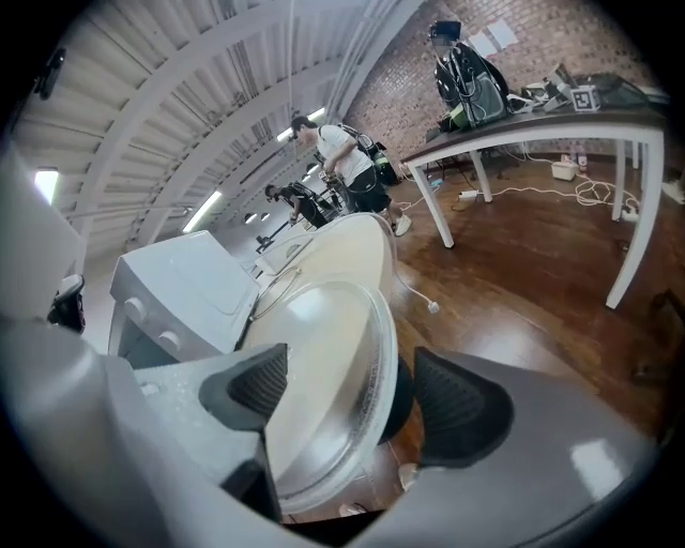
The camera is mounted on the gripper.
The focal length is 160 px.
**Let me check the distance from point (350, 157) to point (421, 278). I need it in cm. Tell me briefly.**
Around 111.3 centimeters, point to point.

**closer one? point (421, 278) / point (350, 157)
Answer in a sentence.**
Point (421, 278) is closer.

**In terms of distance to the camera, which is greater: point (262, 161) or point (330, 354)? Answer in a sentence.**
Point (262, 161), it's more distant.

**need distance point (338, 146) to point (330, 354)
I need it in cm. Answer in a sentence.**
My estimate is 141.8 centimeters.

**What's the z-distance of point (252, 135) from the camera? I need it in cm. Answer in a sentence.**
Its depth is about 229.9 centimeters.

**Give me the depth of point (338, 146). I need it in cm. Tell me briefly.**
108.4 centimeters.

